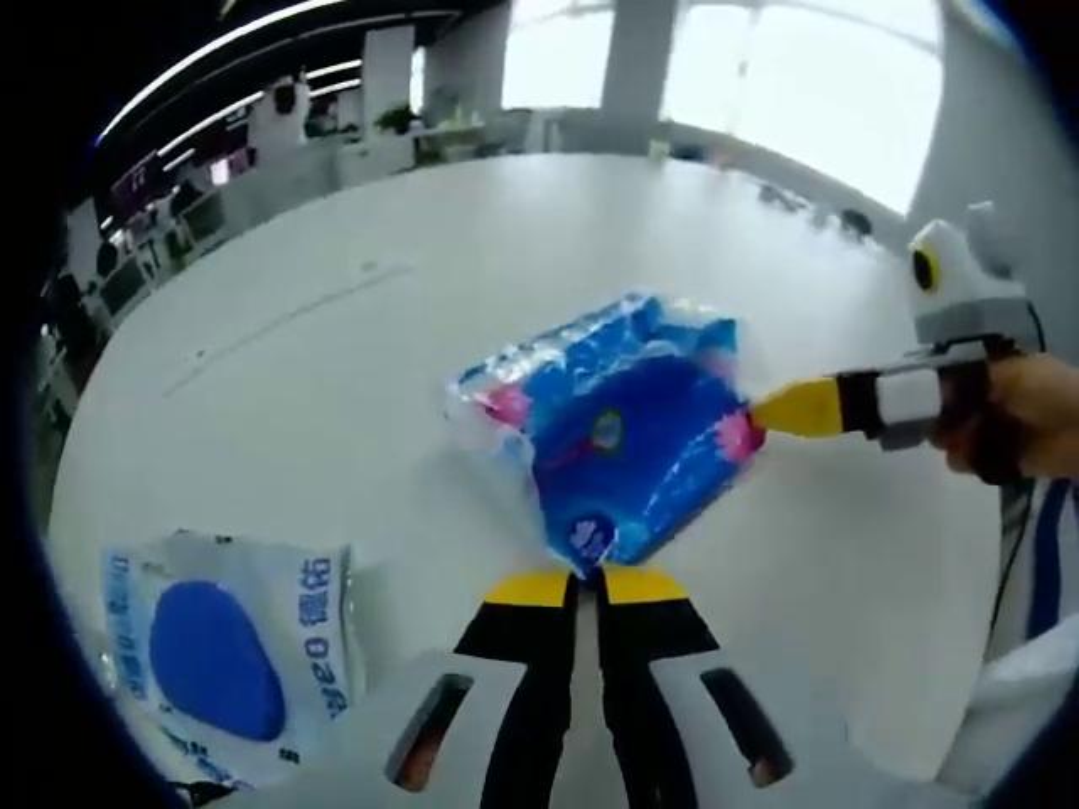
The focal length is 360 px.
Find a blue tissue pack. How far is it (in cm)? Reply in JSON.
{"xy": [612, 417], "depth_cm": 15.1}
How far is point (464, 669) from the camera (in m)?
0.06
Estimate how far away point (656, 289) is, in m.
0.28
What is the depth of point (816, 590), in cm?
12.7
